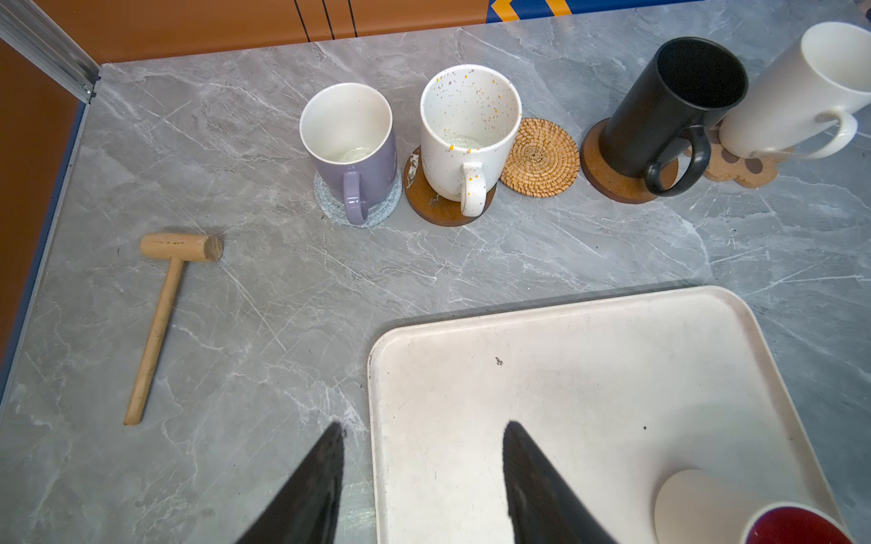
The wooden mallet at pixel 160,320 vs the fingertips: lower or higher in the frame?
Higher.
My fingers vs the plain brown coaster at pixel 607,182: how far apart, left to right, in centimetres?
Right 20.9 centimetres.
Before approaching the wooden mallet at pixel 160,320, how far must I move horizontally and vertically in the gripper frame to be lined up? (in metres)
Left 0.268 metres, down 0.096 metres.
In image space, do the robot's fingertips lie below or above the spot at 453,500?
Above.
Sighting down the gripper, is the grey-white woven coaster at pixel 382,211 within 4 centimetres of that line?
No.
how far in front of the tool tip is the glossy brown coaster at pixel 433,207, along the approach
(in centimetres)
Approx. 27.4 centimetres.
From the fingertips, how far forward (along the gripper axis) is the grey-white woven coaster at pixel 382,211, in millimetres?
Approx. 277 millimetres.
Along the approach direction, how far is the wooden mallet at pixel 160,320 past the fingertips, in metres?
Approx. 0.190 metres.
